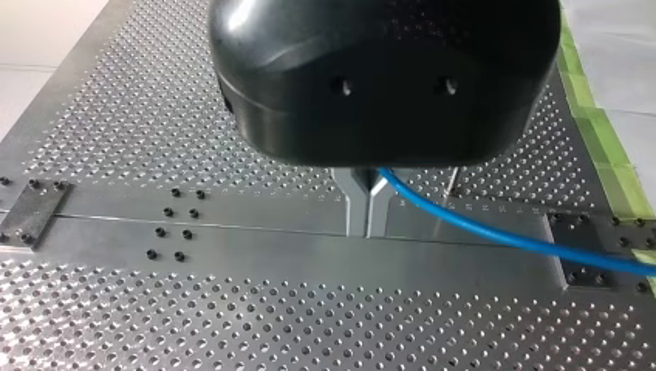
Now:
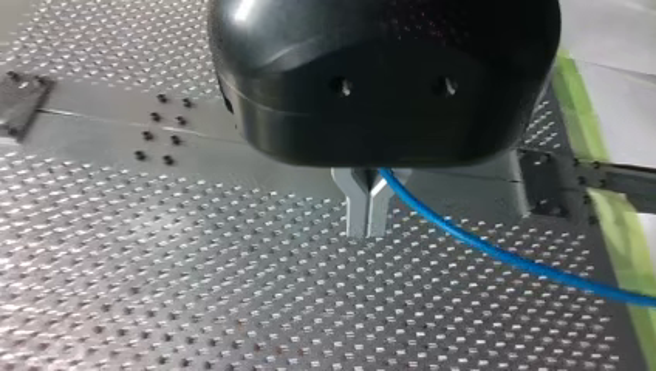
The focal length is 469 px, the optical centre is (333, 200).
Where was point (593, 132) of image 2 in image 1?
[632, 186]
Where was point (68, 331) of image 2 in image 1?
out of view
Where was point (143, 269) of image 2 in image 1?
out of view
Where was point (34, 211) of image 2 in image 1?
[45, 322]
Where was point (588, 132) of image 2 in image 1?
[626, 186]
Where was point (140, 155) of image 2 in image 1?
[151, 254]
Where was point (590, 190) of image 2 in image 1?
[635, 252]
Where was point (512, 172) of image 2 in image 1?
[545, 239]
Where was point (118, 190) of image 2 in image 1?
[128, 294]
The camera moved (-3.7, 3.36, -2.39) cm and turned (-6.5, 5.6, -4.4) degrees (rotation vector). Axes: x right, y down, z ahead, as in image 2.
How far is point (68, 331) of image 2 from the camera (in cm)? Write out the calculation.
Same point in image 1: out of view, so can't triangulate
Depth by eye ≈ 41.1 cm
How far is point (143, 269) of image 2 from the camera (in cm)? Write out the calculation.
Same point in image 1: out of view, so can't triangulate
Depth by eye ≈ 45.3 cm
